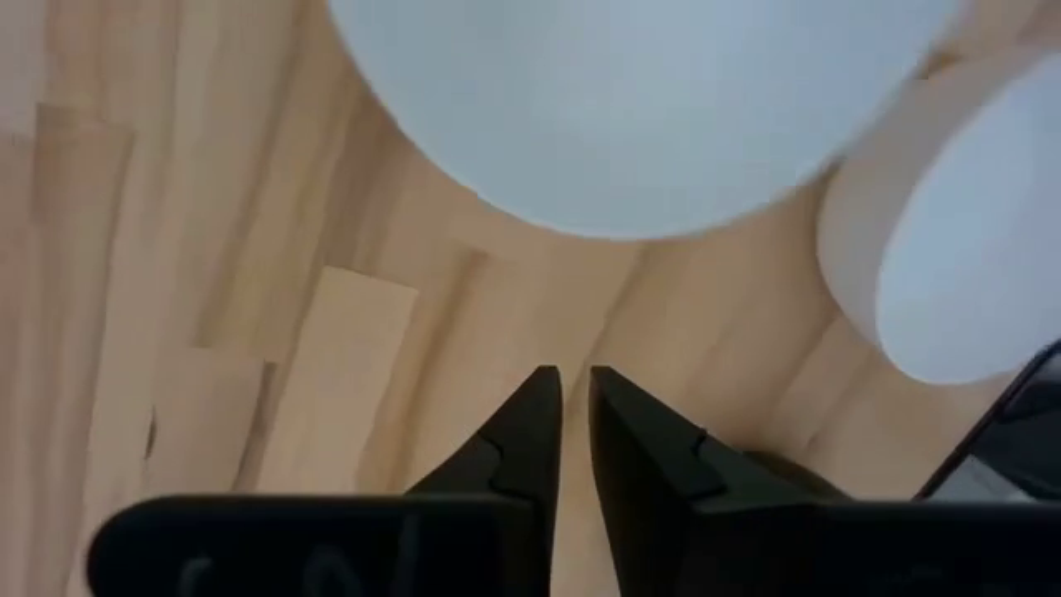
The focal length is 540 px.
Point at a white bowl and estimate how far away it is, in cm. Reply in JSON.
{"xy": [940, 209], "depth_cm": 28.0}
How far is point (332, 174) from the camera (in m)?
0.20
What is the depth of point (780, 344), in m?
0.30
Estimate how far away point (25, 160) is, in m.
0.17
